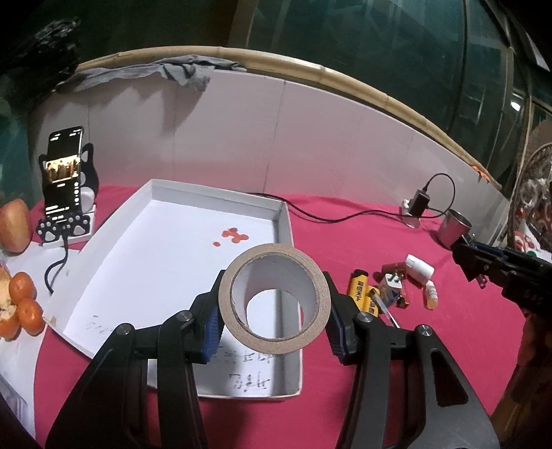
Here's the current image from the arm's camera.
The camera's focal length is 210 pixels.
- the white tray seen at (289,237) observed depth: 29.1 cm
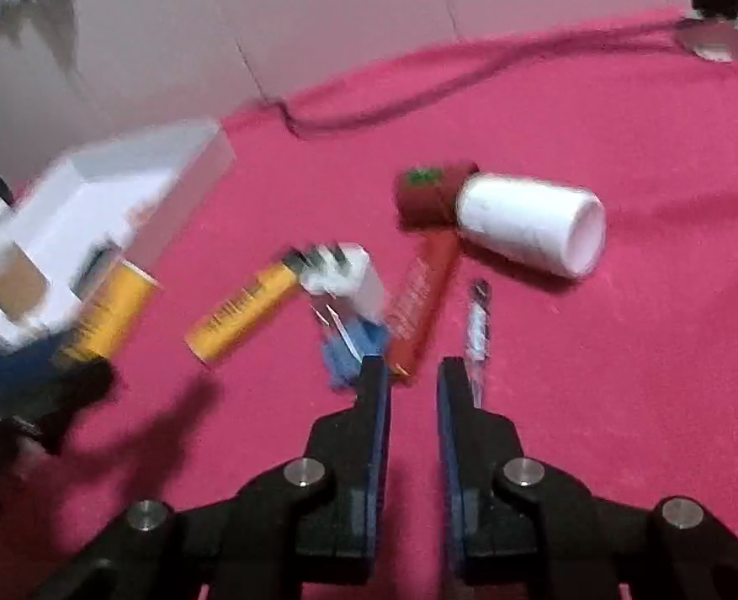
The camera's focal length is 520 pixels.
- the spot at (196,296) observed depth: 30.7 cm
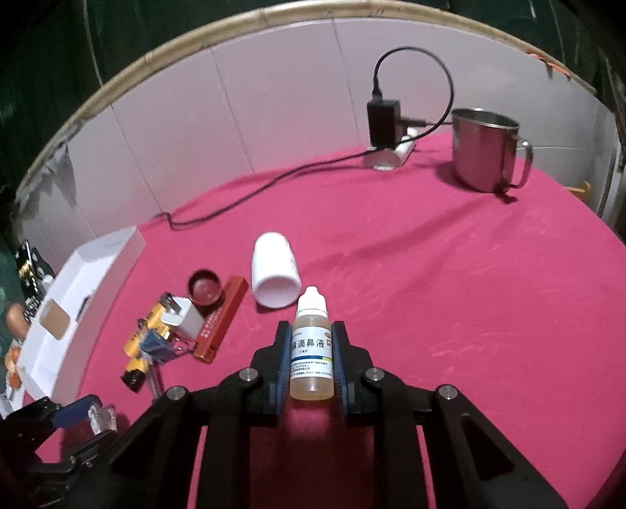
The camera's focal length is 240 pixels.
- the black charger seen at (383,122) observed depth: 27.3 cm
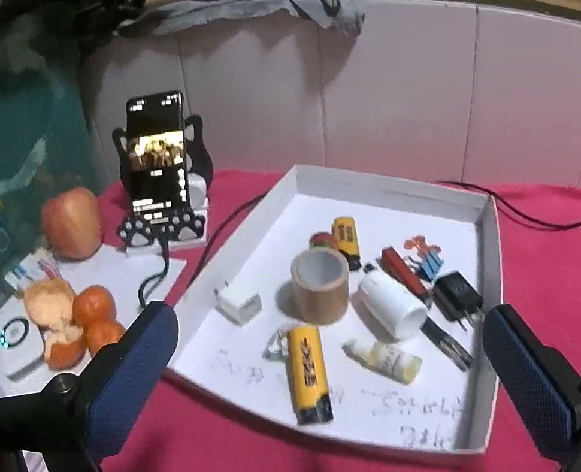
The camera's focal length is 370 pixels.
- the apple seen at (71,221) observed depth: 37.1 cm
